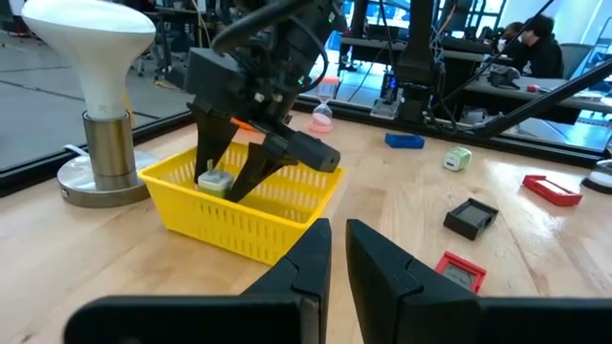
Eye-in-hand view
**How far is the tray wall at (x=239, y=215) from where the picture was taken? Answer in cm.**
around 22.7cm

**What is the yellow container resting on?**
The wooden table

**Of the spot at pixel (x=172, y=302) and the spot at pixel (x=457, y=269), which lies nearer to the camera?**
the spot at pixel (x=172, y=302)

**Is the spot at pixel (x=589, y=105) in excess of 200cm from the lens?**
no

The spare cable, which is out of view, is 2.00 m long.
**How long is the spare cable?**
The spare cable is 2.00 m long.

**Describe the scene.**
A black robot gripper reaches into a yellow container on a light wooden table and holds a small pale object. Several small items are spread over the table, with a white lamp-like object at the left. Behind it is a workspace with desks and a person in dark clothing.

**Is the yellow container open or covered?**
The yellow container is open at the top.

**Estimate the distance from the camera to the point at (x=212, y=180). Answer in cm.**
around 29.6cm

